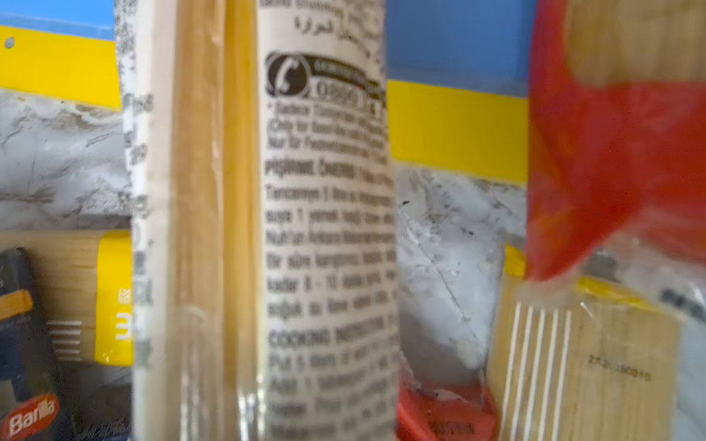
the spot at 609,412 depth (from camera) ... 25.1 centimeters.
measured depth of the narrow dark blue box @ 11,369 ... 19.5 centimeters.
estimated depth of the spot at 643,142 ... 10.8 centimeters.
